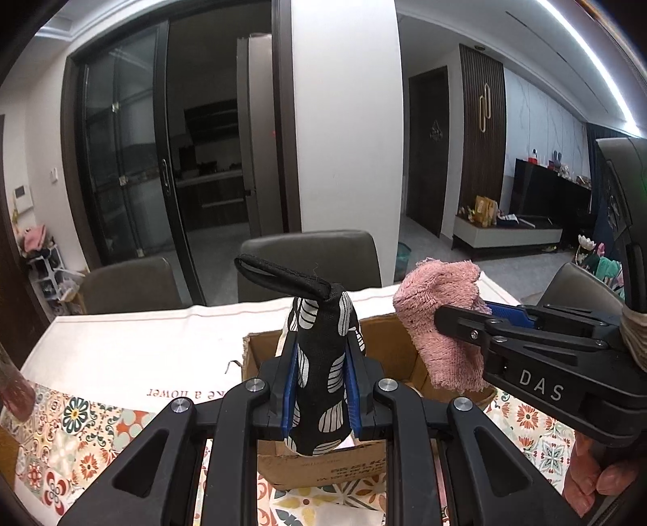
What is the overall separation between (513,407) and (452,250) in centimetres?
246.5

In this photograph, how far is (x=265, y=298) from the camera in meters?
0.63

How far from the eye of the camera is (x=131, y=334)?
0.46 metres

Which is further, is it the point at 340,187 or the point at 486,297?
the point at 340,187

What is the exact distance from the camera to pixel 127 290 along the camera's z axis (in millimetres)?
545

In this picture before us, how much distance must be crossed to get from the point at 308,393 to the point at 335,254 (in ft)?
1.83

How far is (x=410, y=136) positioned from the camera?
9.760 ft

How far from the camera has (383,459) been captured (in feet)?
0.60

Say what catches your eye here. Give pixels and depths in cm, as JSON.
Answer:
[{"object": "open cardboard box", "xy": [323, 465], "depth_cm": 16.3}, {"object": "cloth", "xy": [430, 297], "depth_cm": 14.4}]

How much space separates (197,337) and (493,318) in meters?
0.52

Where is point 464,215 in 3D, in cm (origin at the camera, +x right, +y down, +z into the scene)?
(146.0, -60.2, 216.9)

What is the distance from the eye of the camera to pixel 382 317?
11.28 inches

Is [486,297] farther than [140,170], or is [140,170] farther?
[140,170]

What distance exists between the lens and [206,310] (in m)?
0.55

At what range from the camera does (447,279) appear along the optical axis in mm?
148

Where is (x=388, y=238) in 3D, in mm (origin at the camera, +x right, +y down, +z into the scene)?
(413, -227, 1470)

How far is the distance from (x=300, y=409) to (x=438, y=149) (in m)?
3.13
